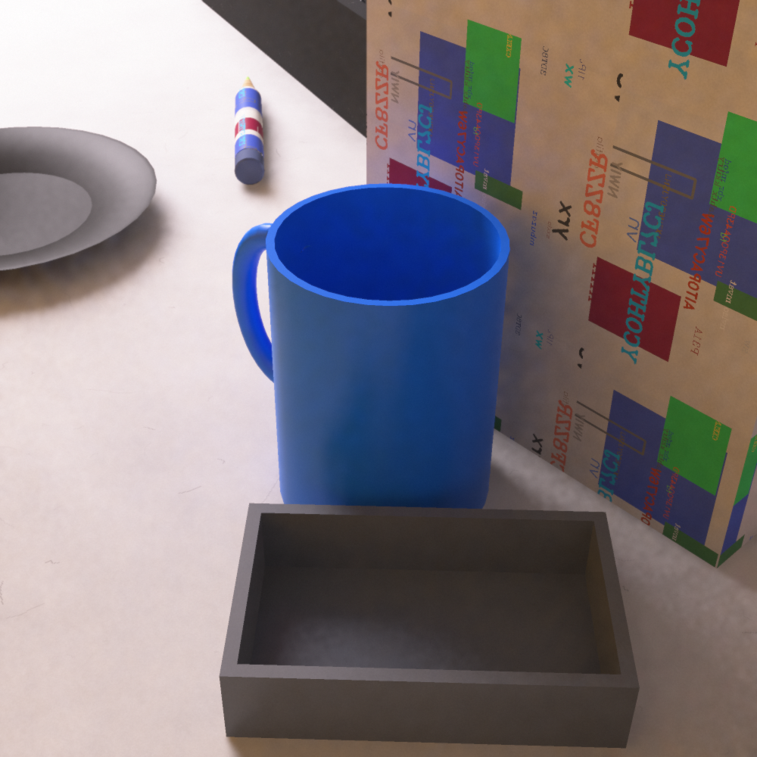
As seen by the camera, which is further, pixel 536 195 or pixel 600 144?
pixel 536 195

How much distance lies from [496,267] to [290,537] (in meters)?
0.12

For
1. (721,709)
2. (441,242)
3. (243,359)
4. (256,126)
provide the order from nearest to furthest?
(721,709), (441,242), (243,359), (256,126)

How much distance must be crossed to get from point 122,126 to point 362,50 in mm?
163

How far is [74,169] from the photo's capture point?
26.06 inches

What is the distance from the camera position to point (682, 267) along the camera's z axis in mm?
375

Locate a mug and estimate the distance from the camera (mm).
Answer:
(379,362), 373 mm

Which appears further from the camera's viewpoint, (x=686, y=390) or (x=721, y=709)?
(x=686, y=390)

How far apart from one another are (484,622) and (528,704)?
51 millimetres

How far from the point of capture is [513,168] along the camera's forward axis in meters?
0.41

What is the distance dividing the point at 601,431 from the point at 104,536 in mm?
193

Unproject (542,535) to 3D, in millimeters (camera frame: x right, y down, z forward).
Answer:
(58, 56, 403)

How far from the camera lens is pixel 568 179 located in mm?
396

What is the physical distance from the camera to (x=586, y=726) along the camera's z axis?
352 mm

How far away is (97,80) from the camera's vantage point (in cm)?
78.8

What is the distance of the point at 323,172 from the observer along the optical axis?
0.68 meters

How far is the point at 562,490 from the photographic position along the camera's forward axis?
0.45 meters

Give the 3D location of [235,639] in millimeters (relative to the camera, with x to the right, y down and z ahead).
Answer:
(-44, 81, 354)
